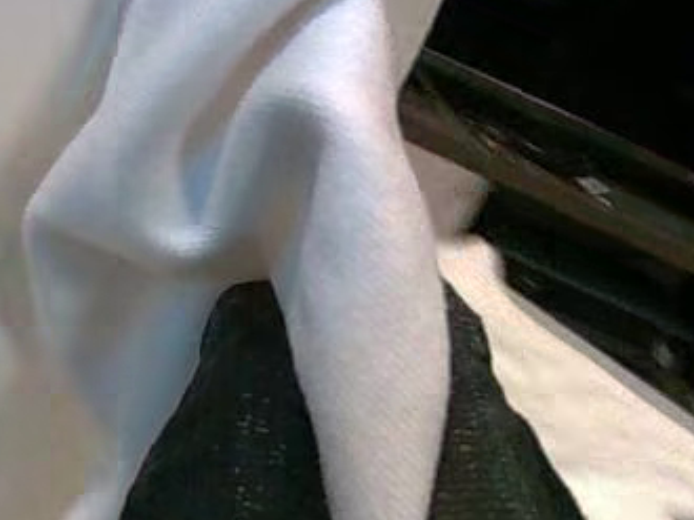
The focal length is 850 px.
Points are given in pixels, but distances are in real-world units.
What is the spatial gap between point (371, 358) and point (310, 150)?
0.059 ft

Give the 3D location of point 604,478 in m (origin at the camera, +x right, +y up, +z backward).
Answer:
(0.136, -0.116, -0.475)

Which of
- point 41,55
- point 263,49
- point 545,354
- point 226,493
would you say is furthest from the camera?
point 545,354

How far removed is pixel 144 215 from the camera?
87mm

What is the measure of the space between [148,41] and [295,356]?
40 mm

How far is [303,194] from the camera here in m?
0.071

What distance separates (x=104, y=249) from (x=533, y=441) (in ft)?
0.165

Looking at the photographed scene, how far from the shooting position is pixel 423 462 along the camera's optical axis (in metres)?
0.062

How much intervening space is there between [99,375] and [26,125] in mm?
36

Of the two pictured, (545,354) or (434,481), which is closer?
(434,481)

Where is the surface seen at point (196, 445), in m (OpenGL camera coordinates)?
(-0.011, -0.013, -0.062)

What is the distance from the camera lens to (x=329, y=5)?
76 mm

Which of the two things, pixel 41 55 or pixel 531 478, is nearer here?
pixel 531 478

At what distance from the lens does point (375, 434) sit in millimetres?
62

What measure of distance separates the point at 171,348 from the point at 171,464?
3.0 centimetres

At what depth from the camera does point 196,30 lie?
0.267ft

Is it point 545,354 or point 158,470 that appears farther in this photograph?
point 545,354

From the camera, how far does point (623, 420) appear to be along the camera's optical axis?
0.564 metres

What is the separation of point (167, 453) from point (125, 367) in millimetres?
35

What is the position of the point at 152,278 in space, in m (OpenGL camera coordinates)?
(-0.021, -0.002, -0.090)

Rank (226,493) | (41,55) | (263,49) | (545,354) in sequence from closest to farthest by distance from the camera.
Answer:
(226,493) < (263,49) < (41,55) < (545,354)

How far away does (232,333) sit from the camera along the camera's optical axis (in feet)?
0.224

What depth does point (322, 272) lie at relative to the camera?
0.066m
